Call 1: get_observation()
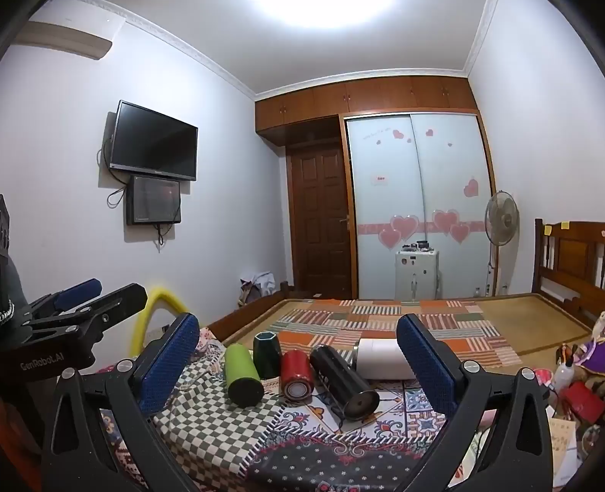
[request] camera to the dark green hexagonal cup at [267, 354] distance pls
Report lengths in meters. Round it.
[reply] about 0.45 m
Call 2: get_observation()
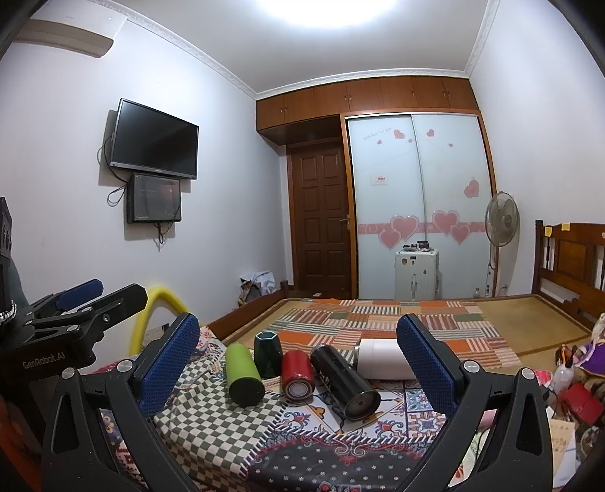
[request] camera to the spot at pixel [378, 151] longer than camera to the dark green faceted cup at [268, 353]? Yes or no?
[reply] yes
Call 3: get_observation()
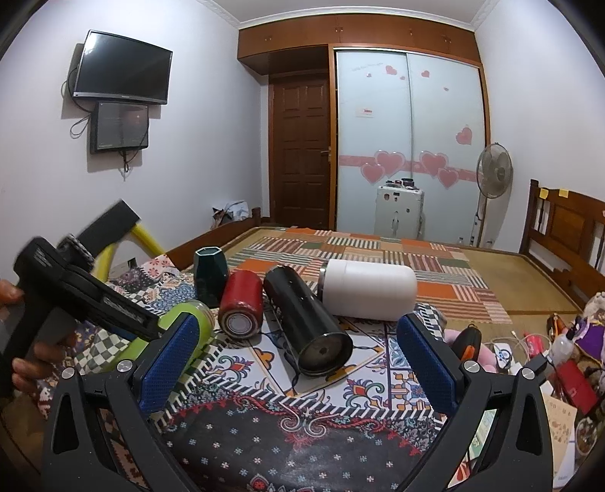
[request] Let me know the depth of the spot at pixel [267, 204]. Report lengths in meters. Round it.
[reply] about 3.05 m
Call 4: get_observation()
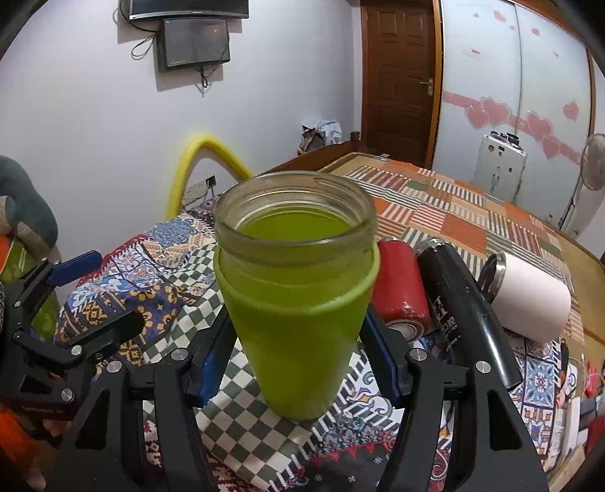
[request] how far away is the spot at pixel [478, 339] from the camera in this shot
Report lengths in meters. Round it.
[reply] about 0.15 m
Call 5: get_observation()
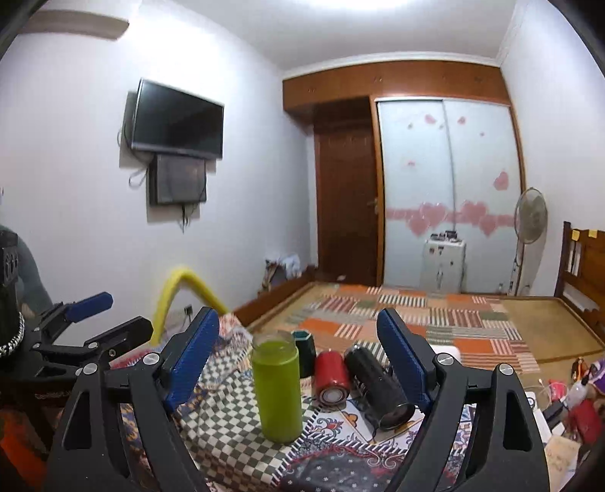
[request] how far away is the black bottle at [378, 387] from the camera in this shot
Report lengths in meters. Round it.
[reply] about 0.31 m
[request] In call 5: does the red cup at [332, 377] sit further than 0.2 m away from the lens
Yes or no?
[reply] yes
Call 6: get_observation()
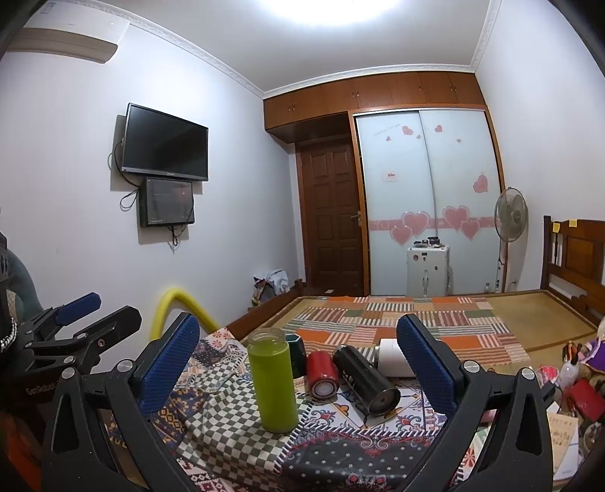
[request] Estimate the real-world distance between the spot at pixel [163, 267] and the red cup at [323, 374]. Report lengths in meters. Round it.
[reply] about 1.27 m
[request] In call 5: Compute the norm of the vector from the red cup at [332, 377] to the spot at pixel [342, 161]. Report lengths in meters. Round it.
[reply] about 2.85 m
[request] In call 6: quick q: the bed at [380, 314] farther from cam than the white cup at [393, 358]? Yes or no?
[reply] yes
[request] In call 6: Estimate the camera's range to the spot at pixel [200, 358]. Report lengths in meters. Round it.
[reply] about 0.68 m
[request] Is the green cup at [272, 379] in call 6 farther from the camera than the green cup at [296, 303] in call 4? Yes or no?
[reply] yes
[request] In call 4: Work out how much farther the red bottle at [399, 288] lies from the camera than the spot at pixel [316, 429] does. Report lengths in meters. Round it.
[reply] about 0.05 m
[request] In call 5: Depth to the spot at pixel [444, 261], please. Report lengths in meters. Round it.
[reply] about 1.61 m
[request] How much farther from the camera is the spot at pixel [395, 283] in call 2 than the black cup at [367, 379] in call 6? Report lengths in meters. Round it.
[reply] 1.52 m
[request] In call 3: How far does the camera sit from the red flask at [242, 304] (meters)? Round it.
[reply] about 0.27 m
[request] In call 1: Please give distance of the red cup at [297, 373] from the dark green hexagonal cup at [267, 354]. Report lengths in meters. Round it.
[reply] about 0.10 m
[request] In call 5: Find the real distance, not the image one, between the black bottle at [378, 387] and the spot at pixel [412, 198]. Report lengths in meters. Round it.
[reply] about 2.05 m
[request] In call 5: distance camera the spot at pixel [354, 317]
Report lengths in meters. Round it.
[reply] about 1.09 m
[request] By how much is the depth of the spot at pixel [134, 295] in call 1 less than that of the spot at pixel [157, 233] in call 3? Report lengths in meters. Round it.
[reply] 1.26 m
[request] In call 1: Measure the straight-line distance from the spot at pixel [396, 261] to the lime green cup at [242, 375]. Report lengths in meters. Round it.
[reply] about 1.76 m
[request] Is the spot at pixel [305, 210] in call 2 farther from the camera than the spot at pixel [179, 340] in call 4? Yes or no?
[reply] yes
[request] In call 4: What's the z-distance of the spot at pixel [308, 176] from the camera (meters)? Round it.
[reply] about 0.09 m
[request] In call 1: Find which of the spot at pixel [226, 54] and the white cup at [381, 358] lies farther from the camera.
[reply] the spot at pixel [226, 54]
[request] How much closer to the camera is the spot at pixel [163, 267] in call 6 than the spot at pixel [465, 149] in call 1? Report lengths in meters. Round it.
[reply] 0.50 m
